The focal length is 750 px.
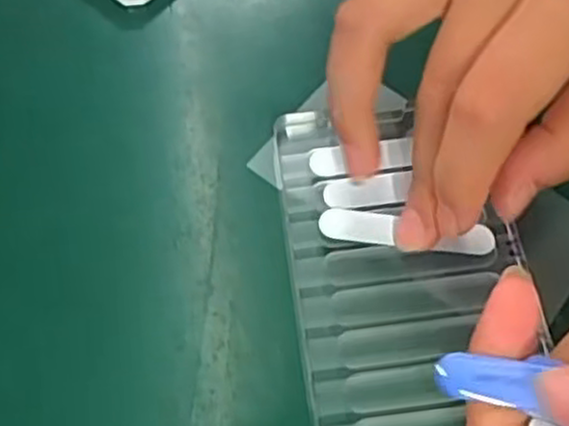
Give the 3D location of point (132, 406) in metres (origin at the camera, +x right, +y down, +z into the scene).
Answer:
(-0.044, 0.055, 0.219)

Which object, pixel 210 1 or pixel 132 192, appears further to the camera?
pixel 210 1

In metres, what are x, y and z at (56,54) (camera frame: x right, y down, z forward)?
(-0.085, -0.059, 0.272)

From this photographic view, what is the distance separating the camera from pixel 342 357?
21.3 cm

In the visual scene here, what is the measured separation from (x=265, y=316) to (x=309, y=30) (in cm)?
11.1

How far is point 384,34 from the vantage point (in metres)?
0.199

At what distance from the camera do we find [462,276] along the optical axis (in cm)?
22.2

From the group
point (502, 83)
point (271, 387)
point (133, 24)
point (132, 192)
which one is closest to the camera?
point (502, 83)

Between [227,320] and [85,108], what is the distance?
9.3cm

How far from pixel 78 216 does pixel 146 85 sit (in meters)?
0.055

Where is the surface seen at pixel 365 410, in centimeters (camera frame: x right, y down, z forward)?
(2.2, 5.3, 20.7)

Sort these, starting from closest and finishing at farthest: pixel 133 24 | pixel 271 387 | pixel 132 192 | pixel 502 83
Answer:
pixel 502 83
pixel 271 387
pixel 132 192
pixel 133 24

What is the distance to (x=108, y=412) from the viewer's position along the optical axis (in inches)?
8.61

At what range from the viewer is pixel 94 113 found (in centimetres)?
25.9

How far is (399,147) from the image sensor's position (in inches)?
9.52

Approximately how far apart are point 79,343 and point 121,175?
0.056 metres

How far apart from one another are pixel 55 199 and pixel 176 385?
0.074 meters

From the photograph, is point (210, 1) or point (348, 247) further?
point (210, 1)

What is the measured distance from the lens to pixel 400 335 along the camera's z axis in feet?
0.706

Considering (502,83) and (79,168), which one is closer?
(502,83)

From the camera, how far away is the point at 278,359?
22.4 cm

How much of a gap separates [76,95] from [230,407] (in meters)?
0.122

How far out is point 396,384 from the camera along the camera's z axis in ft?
0.688
